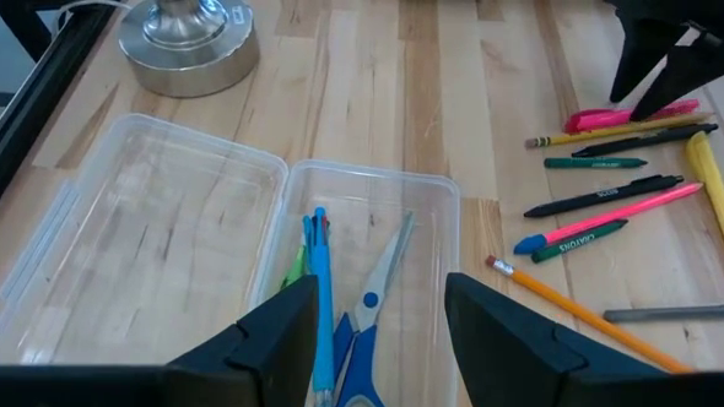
| the blue pen at x=314, y=224 left or right of hand | Left. |
| forward distance from the fingertips along the tool axis to the blue pen at x=314, y=224 | 18.5 centimetres. |
| range to the black pen at x=655, y=183 from gripper tips | 33.2 centimetres. |
| the green marker at x=576, y=240 depth (from camera) | 30.0 centimetres. |
| the green marker at x=576, y=240 horizontal offset from tool tip | Right 16.2 centimetres. |
